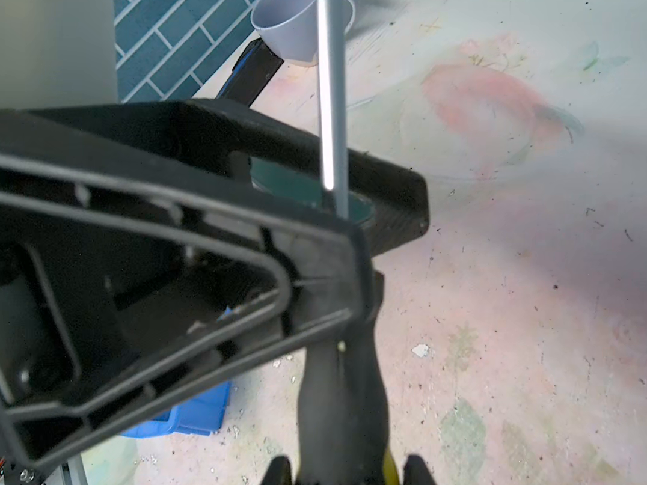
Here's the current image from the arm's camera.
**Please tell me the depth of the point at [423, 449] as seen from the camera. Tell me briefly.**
Around 27.8cm.

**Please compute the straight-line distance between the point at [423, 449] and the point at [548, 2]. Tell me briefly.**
Just about 43.9cm.

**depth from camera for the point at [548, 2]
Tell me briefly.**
That's 42.5cm.

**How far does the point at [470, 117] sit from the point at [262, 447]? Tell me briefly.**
They're about 34.3cm apart.

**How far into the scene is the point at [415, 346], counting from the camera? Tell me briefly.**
About 31.4cm from the camera.

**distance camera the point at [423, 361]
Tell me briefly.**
Its depth is about 30.5cm.

